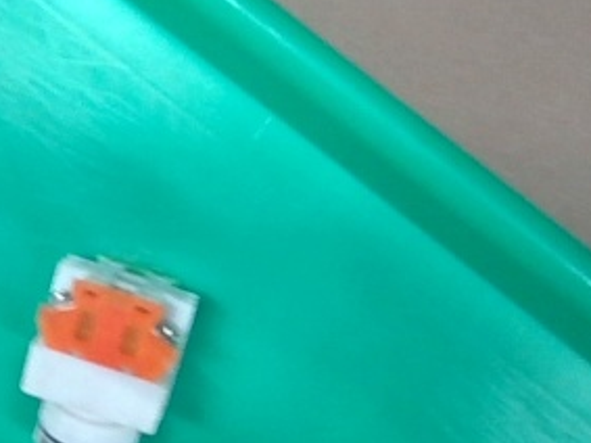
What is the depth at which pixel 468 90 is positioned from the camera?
0.22m

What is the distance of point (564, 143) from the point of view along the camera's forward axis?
0.728 feet

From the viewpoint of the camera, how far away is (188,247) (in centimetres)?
22.5

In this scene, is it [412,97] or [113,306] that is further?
[412,97]

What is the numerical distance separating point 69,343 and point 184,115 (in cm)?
6.8

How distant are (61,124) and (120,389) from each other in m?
0.07

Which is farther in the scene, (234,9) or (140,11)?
(140,11)

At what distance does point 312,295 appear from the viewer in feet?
0.75

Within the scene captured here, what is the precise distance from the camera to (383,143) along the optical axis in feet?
0.66

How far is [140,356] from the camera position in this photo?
199mm

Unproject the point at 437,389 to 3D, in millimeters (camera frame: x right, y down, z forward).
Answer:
(39, 47, 232)

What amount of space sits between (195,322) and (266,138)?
55 mm

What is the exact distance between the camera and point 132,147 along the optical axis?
220 millimetres

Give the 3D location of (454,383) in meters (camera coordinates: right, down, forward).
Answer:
(0.044, 0.045, 0.232)

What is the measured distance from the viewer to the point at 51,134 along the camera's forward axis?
0.22 meters

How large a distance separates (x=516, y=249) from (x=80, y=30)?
124mm

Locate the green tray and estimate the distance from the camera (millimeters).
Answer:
(364, 412), 233 millimeters
